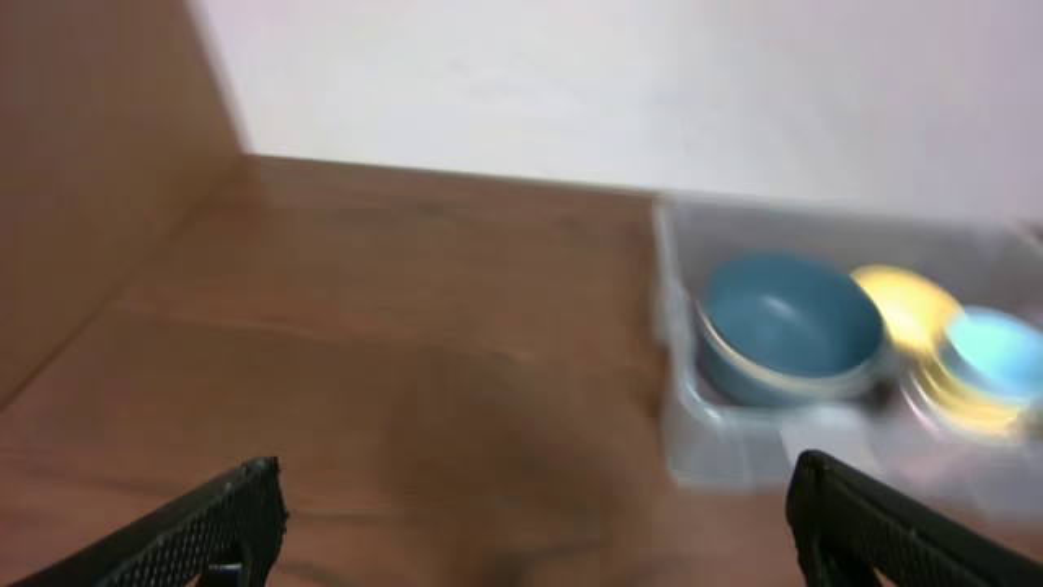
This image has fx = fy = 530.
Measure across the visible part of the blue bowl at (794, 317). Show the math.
Physical size ≈ 16.6 cm
Edges: (706, 291), (883, 341)
Size in pixels = √((883 - 706)² + (341 - 291)²) = 184 px
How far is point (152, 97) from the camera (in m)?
0.649
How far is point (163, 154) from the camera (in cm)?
67.9
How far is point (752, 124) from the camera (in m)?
0.704
